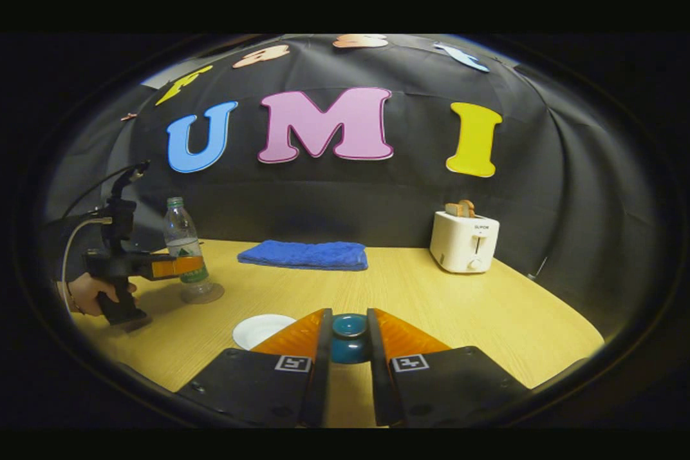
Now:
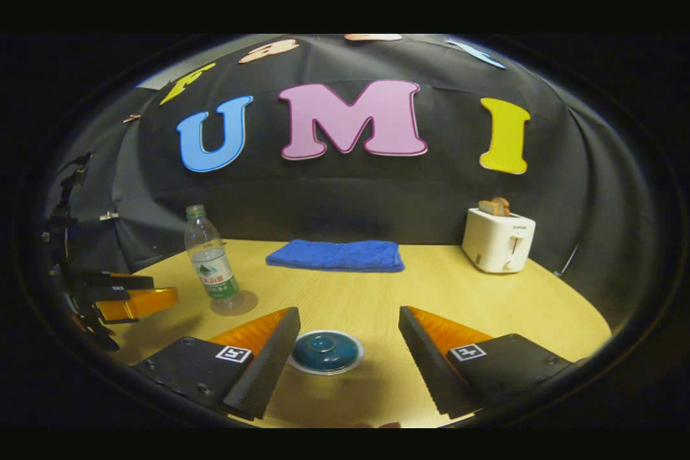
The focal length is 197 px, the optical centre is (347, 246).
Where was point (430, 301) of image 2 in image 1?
[389, 299]
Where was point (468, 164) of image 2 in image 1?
[435, 167]
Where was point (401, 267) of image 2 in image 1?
[364, 266]
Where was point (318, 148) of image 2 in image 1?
[291, 152]
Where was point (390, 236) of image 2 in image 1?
[357, 238]
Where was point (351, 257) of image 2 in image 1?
[315, 256]
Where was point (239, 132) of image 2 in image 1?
[222, 136]
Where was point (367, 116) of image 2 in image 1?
[338, 123]
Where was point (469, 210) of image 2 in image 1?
[436, 213]
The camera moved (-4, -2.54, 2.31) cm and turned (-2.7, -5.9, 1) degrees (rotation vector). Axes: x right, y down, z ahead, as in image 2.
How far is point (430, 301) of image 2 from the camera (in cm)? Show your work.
Same point in image 1: (389, 299)
Lens distortion: too large to triangulate
Depth by eye ≈ 33.3 cm
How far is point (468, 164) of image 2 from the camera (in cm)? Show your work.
Same point in image 1: (435, 167)
Lens distortion: too large to triangulate
Depth by eye ≈ 42.4 cm
